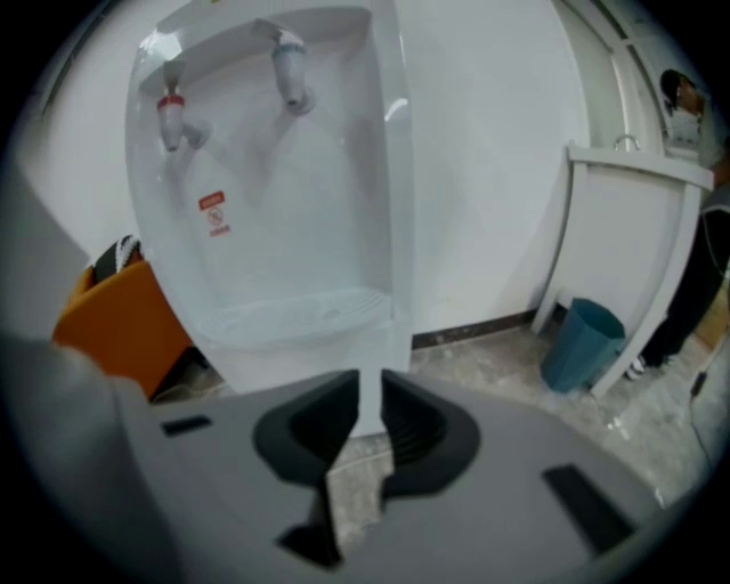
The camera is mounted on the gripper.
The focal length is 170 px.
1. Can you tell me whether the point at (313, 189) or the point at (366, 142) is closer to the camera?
The point at (366, 142).
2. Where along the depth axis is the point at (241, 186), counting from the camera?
~12.9 cm.
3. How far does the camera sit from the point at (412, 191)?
~13.0 cm.
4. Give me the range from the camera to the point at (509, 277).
~52.3 cm.
